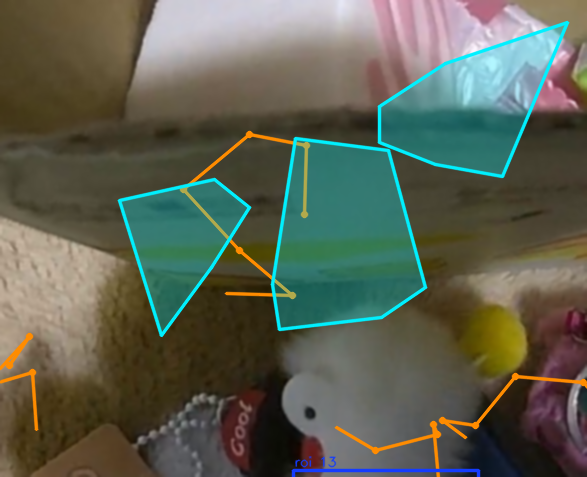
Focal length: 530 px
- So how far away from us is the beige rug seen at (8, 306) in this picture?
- approximately 5.6 inches
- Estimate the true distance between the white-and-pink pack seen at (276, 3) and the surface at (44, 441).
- approximately 5.0 inches
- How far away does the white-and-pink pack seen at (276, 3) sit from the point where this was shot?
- approximately 3.5 inches
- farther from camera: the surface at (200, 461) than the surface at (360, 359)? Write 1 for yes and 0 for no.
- 1
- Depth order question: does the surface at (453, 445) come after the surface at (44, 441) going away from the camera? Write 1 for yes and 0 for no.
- 0
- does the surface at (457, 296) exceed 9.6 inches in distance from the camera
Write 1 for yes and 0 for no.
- 0
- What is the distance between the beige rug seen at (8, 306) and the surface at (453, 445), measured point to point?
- approximately 5.0 inches
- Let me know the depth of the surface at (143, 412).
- approximately 5.2 inches
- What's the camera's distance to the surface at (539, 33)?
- approximately 4.9 inches
